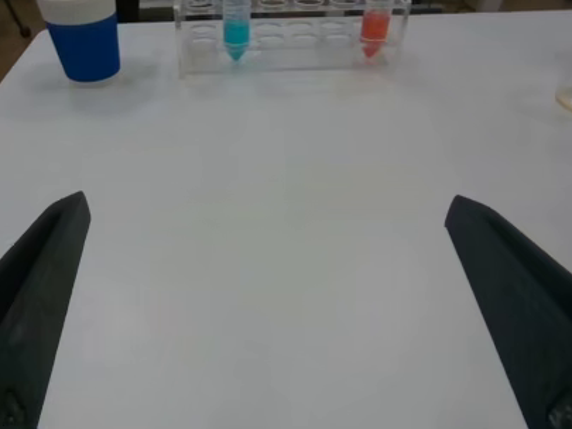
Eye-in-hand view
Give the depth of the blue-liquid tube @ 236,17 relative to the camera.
0.467 meters.
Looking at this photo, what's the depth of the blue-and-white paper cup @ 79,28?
0.416 meters.
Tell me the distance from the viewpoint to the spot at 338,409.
0.230 meters.
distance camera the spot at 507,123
0.447 meters.
